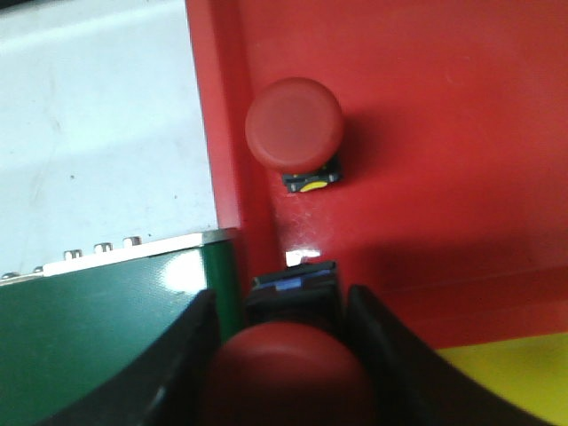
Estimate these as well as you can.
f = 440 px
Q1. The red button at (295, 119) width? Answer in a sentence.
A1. I'd put it at 0.039 meters.

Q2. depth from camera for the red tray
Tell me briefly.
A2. About 0.232 meters from the camera.

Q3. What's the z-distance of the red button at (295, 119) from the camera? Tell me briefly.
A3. Estimated at 0.173 meters.

